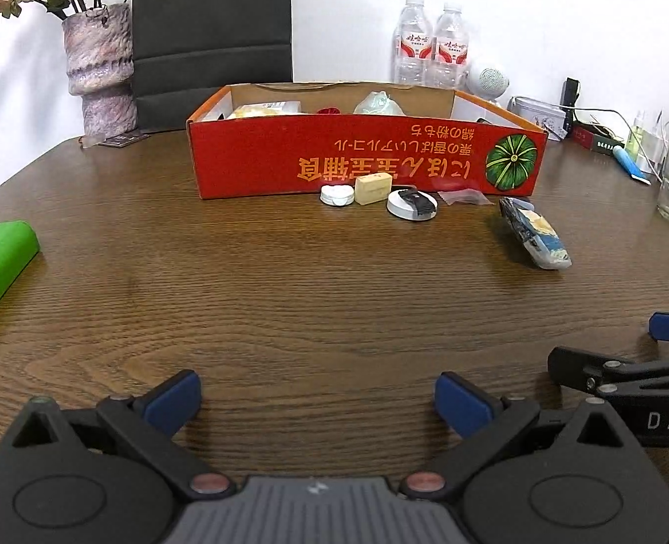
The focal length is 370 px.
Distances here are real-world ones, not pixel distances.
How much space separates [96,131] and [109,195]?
0.991 feet

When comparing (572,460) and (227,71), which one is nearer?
(572,460)

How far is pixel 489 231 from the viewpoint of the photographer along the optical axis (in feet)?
0.906

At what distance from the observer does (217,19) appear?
43.6cm

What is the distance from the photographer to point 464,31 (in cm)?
52.4

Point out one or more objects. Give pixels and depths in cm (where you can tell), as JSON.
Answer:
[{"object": "red cardboard box", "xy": [366, 160], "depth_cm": 30.0}, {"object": "blue painted packet", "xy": [536, 232], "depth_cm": 23.3}, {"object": "cream block", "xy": [373, 188], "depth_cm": 29.6}, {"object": "small white round case", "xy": [337, 195], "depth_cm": 29.3}, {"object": "clear small bag", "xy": [465, 196]}]

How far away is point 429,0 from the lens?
52.3 cm

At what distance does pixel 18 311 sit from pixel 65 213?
0.496 feet

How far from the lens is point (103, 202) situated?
1.019 feet

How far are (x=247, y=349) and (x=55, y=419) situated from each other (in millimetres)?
111

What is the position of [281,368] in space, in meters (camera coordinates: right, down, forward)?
(-0.024, 0.045, 0.165)

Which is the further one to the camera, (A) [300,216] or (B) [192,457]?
(A) [300,216]

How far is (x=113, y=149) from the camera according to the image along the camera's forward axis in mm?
464

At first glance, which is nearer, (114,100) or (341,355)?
(341,355)

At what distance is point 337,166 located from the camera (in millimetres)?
301

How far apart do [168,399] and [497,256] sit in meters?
0.228

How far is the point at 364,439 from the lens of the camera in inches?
5.42

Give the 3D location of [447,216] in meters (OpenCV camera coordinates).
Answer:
(0.092, -0.046, 0.292)
